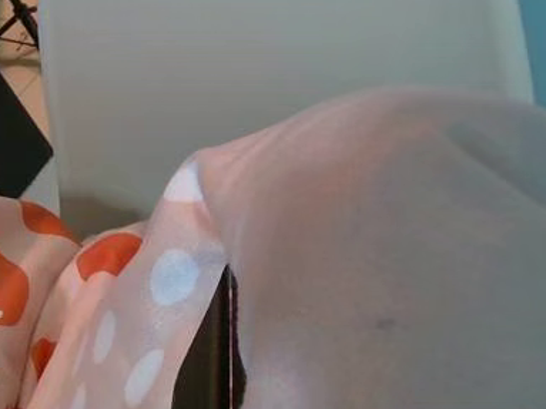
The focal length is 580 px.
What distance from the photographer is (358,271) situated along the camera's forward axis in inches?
2.63

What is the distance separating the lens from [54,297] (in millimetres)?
219

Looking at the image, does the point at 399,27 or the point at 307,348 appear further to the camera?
the point at 399,27

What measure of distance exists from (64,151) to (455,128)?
1.154 feet

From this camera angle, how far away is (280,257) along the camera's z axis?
0.07 metres

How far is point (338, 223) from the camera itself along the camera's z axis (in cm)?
7.2

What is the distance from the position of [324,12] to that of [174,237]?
0.22 metres

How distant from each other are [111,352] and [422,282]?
0.260 feet

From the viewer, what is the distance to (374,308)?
65 millimetres

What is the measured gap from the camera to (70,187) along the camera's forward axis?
40.6 centimetres

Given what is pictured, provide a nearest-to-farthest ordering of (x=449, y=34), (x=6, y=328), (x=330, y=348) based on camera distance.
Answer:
(x=330, y=348) → (x=6, y=328) → (x=449, y=34)

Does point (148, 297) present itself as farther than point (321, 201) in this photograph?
Yes

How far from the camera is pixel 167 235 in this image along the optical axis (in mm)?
121

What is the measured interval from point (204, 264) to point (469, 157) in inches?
1.98

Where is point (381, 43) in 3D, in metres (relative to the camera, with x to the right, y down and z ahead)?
(0.056, -0.085, 0.304)

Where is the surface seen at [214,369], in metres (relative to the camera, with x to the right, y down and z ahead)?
(-0.007, 0.020, 0.069)

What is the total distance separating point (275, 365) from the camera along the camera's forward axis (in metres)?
0.07

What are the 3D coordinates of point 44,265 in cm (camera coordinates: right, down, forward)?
(-9.3, 2.5, 22.9)

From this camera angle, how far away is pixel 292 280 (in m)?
0.07

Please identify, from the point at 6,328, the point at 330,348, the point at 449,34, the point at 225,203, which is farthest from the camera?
the point at 449,34

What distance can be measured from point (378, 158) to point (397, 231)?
13mm

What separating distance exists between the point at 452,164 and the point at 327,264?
0.03m

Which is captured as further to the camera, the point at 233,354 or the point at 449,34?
the point at 449,34
